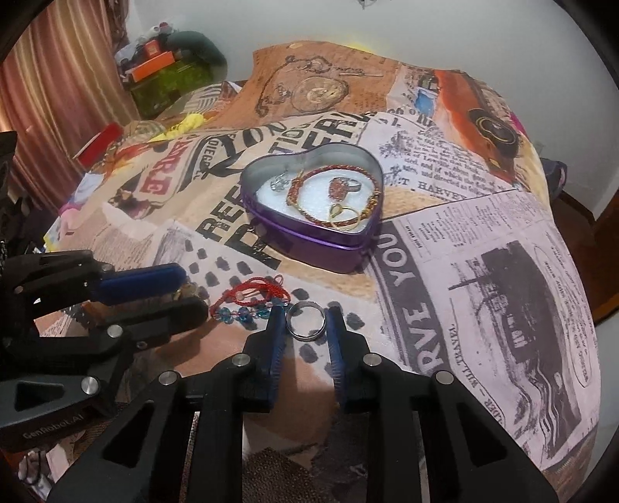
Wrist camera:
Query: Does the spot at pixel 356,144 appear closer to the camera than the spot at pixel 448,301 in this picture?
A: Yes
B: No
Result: B: No
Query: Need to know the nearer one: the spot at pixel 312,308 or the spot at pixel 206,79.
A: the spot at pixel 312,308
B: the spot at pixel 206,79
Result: A: the spot at pixel 312,308
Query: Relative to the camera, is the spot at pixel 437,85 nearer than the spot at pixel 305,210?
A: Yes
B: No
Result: B: No
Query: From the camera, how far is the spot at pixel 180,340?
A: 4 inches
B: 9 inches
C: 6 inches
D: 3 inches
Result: A: 4 inches
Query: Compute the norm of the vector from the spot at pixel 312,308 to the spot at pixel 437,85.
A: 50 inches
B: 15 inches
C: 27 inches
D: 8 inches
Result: C: 27 inches
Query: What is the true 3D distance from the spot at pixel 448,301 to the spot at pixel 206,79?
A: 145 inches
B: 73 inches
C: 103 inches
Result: B: 73 inches
